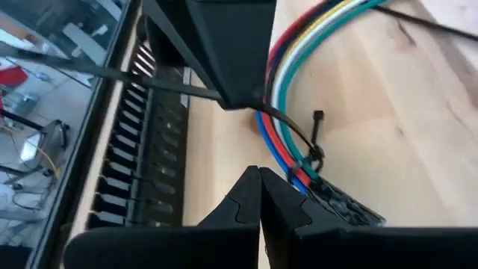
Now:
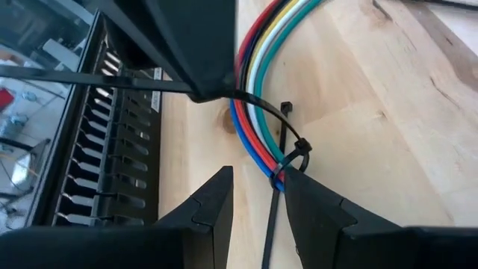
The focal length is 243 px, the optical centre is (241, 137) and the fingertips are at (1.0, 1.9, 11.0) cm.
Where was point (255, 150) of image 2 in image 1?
[280, 152]
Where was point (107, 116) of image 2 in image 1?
[138, 108]
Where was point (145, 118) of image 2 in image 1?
[174, 113]
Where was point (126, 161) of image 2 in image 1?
[156, 155]
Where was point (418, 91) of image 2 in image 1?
[435, 113]
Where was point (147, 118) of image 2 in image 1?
[176, 113]
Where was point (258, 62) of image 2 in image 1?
[286, 70]
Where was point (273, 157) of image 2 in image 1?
[294, 160]
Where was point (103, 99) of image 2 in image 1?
[136, 91]
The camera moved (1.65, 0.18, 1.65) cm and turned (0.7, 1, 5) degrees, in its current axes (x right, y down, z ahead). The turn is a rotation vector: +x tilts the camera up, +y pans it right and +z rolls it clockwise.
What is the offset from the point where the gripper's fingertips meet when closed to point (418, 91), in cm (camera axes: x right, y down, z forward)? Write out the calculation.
Same point in image 1: (435, 113)
Lens distortion: small
Corrected for the turn = (435, 113) rotated by (-0.7, -1, -5) degrees = (425, 100)
Parallax in y = 100 - 91 = 9 px, too small to triangulate
Depth by eye ≈ 12.2 cm
Right of the camera = (x - centre x) × depth / focal length = (418 - 241) × 12.2 / 243 = 8.9 cm
Down from the camera = (y - centre y) × depth / focal length = (91 - 137) × 12.2 / 243 = -2.3 cm
Offset = (right, down, depth) - fingertips = (8.9, -2.3, 12.2) - (1.0, 1.9, 11.0) = (7.9, -4.2, 1.2) cm
Between the fingers? no
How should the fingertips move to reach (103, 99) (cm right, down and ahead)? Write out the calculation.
Same point in image 1: (136, 91)
Lens distortion: small
Corrected for the turn = (136, 91) rotated by (-0.7, -1, -5) degrees = (128, 103)
Parallax in x = 128 - 103 = 25 px
Pixels from centre = 128 - 241 = -113 px
Depth = (focal length × move right - pixels from centre × move ahead) / parallax = (243 × 1.65 - (-113) × 1.65) / 25 = (400.95 - (-186.45)) / 25 = 587.4 / 25 = 23.5 cm
Right of the camera ≈ -13.5 cm
Down from the camera ≈ -3.7 cm
Offset = (right, down, depth) - fingertips = (-13.5, -3.7, 23.5) - (1.0, 1.9, 11.0) = (-14.5, -5.6, 12.5) cm
Between the fingers? no
